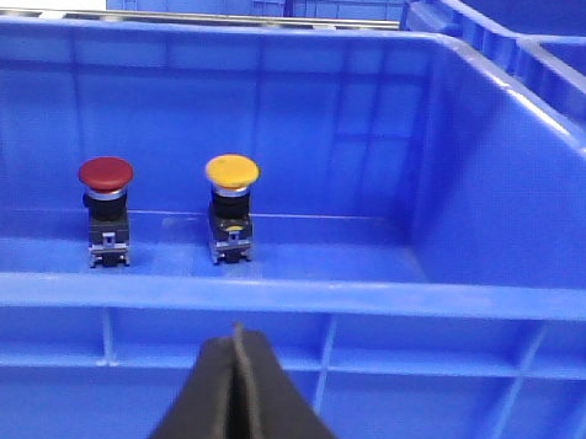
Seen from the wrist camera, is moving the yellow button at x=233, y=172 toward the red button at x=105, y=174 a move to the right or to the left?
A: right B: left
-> B
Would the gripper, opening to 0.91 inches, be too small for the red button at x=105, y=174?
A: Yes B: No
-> A
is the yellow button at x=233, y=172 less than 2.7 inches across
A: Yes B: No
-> A
